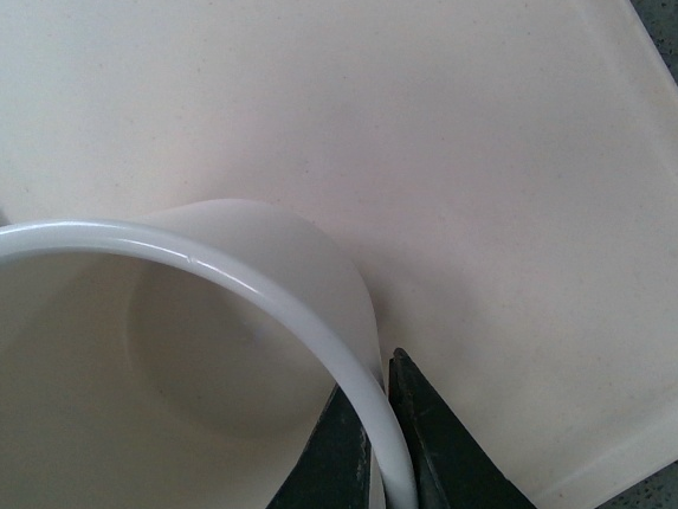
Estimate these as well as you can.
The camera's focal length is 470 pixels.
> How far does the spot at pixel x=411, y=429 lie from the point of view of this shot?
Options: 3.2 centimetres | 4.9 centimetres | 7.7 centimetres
7.7 centimetres
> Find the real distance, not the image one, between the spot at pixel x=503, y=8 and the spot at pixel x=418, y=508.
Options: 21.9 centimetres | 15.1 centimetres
15.1 centimetres
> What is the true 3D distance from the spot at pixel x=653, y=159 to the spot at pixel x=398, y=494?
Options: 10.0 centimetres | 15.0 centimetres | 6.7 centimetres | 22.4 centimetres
15.0 centimetres
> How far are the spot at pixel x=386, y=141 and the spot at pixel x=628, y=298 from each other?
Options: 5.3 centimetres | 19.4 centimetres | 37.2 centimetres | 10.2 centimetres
10.2 centimetres
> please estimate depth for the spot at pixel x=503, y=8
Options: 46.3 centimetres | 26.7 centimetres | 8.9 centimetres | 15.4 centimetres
15.4 centimetres
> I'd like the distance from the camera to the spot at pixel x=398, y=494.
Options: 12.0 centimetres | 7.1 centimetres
7.1 centimetres
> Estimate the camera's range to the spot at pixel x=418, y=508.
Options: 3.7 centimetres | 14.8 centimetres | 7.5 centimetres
7.5 centimetres
